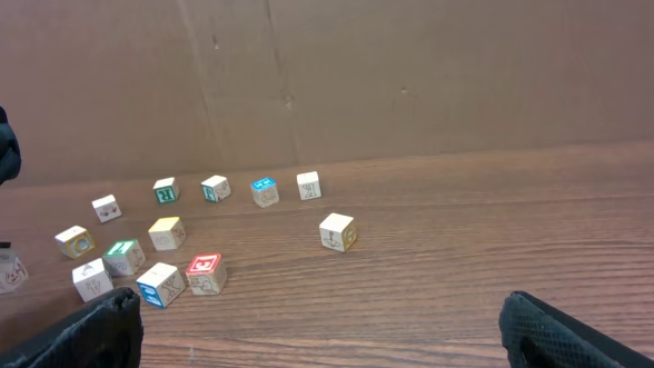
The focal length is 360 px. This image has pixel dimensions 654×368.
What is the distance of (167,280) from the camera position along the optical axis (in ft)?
1.211

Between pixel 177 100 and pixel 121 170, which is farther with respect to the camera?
pixel 121 170

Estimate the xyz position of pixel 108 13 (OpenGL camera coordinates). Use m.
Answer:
(-0.357, 0.278, -0.580)

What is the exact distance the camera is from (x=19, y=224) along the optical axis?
0.608 meters

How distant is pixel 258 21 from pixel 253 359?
46.9 cm

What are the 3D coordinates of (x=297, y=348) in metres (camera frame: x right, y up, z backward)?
(-0.025, -0.137, -0.303)

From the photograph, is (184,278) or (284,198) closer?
(184,278)

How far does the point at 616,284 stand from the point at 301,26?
49.5cm

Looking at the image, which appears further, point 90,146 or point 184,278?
point 90,146

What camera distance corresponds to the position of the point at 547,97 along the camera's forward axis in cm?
54.2

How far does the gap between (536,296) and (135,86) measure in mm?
671

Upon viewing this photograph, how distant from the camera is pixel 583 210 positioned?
0.407 meters

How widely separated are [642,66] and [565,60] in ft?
0.341

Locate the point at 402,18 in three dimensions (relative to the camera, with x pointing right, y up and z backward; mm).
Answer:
(110, 242, -519)

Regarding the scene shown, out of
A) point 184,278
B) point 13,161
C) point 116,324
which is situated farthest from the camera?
point 184,278

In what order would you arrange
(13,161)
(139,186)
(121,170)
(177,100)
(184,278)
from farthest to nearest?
(121,170), (139,186), (177,100), (184,278), (13,161)

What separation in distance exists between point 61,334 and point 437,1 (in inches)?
22.04

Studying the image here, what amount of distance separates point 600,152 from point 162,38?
70.0 centimetres

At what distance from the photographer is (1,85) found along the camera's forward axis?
0.683m

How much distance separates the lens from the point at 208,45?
1.893 ft

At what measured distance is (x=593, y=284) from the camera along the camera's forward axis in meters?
0.312

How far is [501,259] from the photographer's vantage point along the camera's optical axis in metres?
0.358

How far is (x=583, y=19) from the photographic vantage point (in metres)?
0.487
